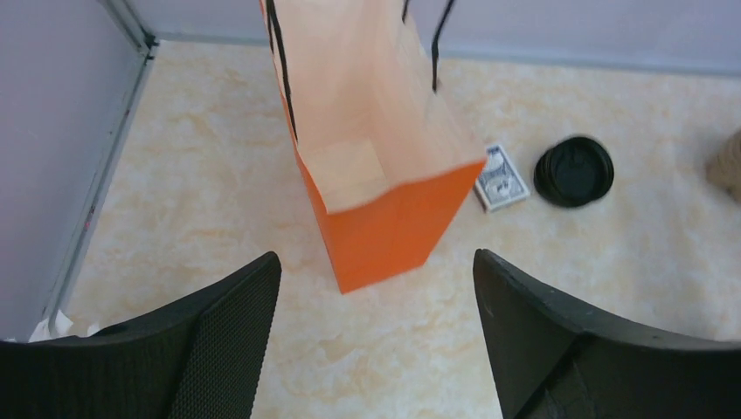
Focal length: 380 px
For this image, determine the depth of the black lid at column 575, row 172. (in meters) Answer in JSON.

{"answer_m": 0.503}

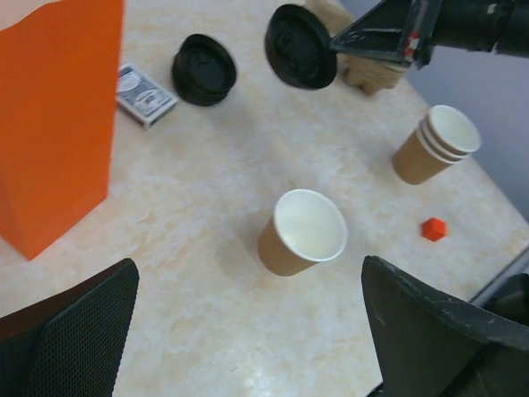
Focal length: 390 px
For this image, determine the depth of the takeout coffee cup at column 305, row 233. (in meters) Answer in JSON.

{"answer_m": 0.475}

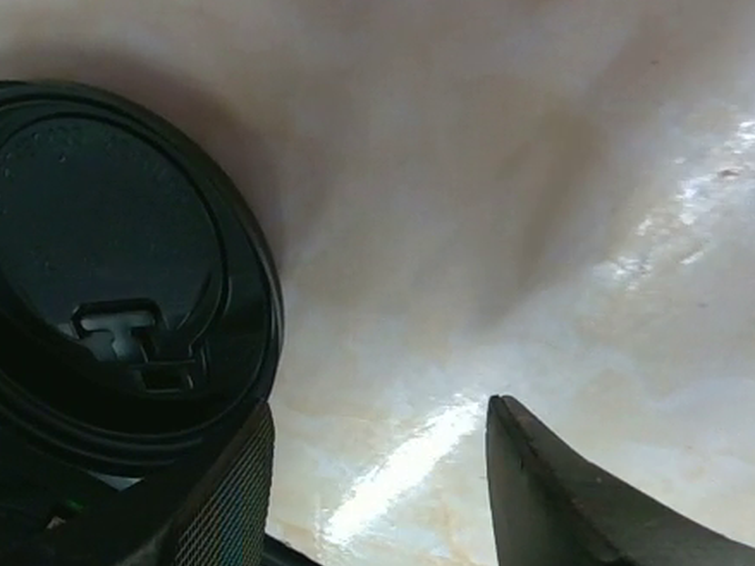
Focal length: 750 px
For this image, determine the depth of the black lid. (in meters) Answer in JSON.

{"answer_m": 0.165}

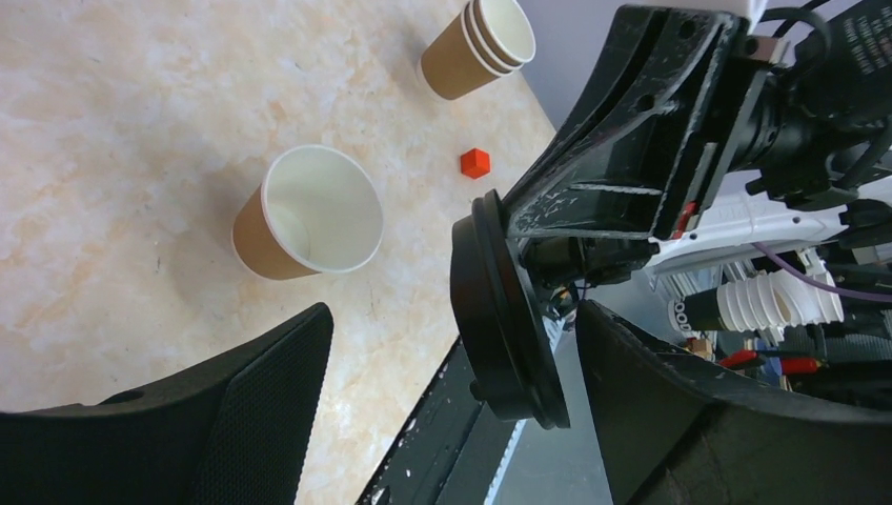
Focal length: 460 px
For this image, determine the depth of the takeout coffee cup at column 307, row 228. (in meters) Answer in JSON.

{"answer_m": 0.379}

